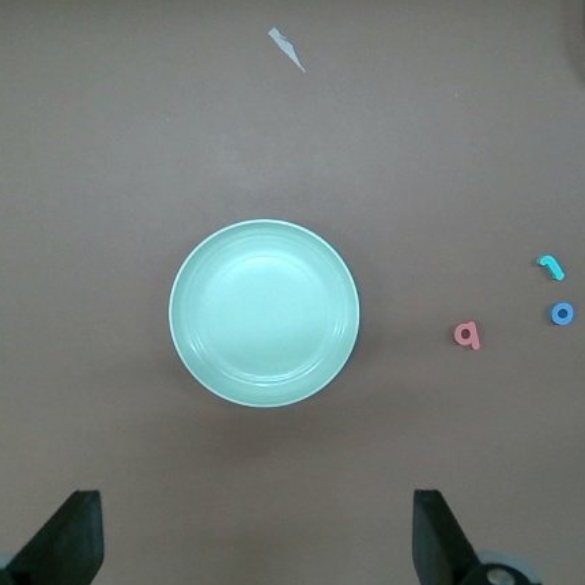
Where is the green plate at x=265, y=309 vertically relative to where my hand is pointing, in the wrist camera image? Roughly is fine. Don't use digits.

Two centimetres up

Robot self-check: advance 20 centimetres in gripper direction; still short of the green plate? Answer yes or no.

Yes

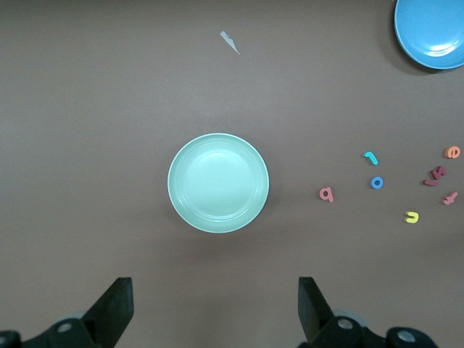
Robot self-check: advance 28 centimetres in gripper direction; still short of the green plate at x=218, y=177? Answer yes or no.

Yes

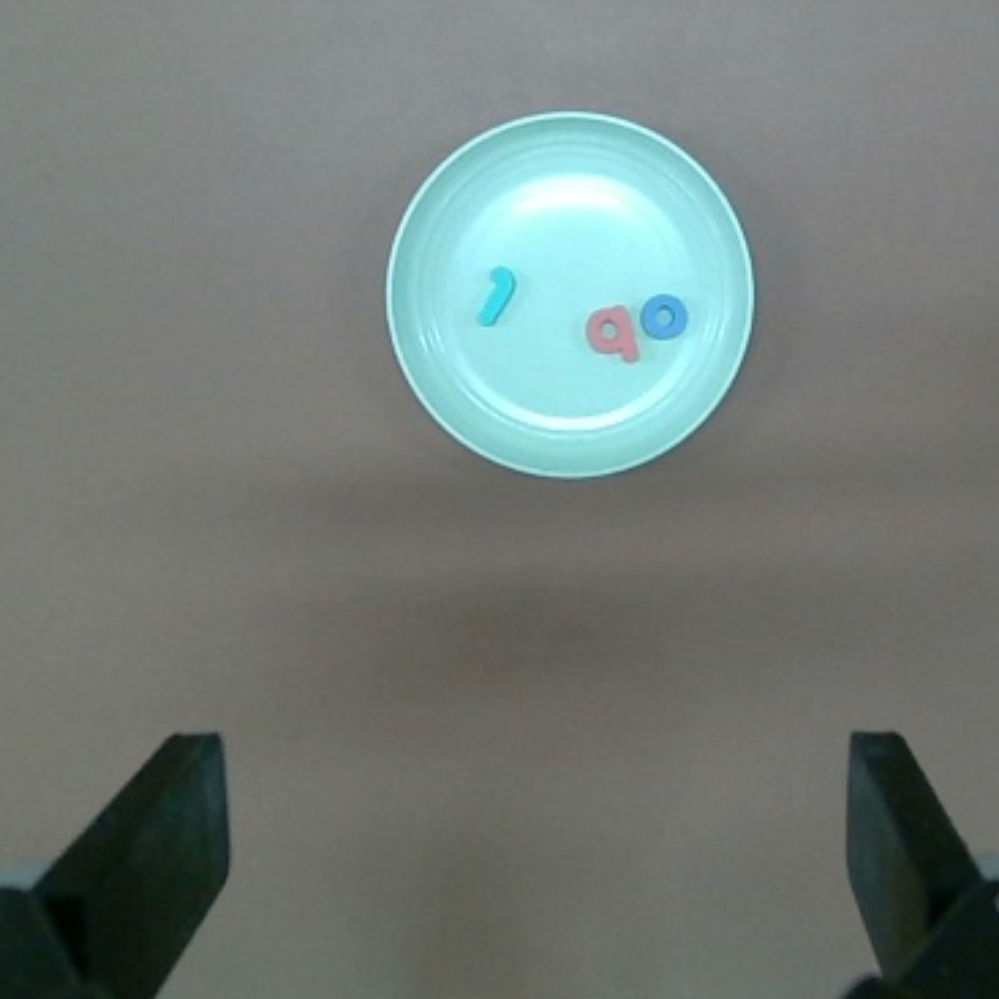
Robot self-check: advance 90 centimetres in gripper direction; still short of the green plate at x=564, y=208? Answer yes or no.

No

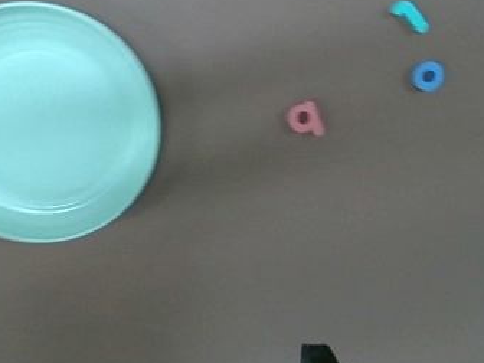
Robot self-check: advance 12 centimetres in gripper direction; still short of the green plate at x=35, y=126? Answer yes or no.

Yes

